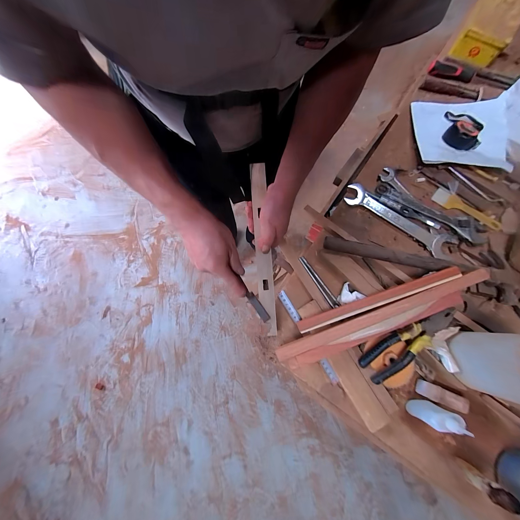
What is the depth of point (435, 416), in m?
0.34
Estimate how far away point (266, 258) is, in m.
0.41
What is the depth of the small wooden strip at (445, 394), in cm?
38.9
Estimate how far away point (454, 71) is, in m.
0.57
